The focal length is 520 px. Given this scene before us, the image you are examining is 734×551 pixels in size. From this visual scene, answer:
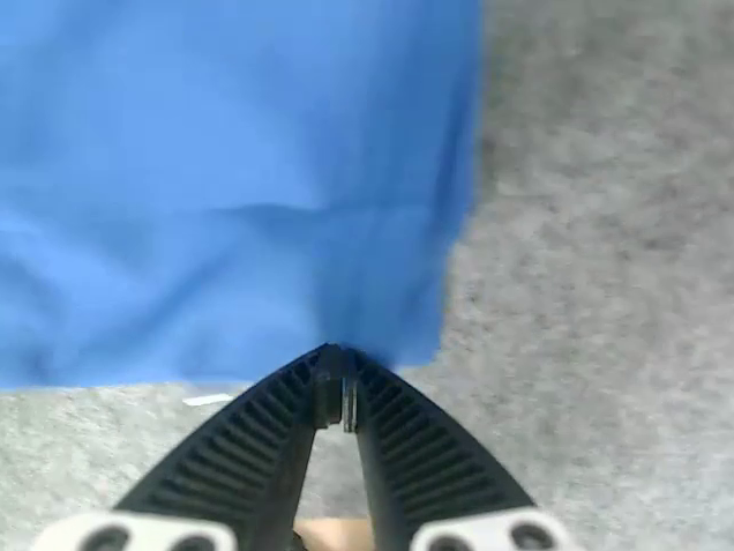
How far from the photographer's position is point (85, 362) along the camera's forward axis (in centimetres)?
17.5

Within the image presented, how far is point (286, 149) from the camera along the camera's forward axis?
0.461 ft

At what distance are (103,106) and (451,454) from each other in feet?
0.401

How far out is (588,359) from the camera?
0.585 ft

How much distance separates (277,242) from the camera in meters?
0.153

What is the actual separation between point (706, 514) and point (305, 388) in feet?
0.629

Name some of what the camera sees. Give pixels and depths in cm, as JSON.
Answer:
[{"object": "blue shirt", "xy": [230, 172], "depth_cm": 14.4}]

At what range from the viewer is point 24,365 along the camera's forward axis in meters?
0.177

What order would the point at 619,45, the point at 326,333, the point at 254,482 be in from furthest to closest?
1. the point at 326,333
2. the point at 619,45
3. the point at 254,482

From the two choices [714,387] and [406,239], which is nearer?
[406,239]

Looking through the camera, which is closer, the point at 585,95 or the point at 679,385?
the point at 585,95

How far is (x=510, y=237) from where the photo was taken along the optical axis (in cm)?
15.9

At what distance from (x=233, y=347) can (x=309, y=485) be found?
0.261ft

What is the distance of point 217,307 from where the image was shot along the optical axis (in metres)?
0.163

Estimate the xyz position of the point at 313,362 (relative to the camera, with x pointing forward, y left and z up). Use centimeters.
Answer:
(12.9, 1.3, -2.1)

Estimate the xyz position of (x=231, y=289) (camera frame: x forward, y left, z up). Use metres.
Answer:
(0.160, 0.042, -0.004)

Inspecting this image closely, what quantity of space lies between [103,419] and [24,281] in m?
0.067

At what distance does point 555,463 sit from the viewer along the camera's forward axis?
0.650 feet
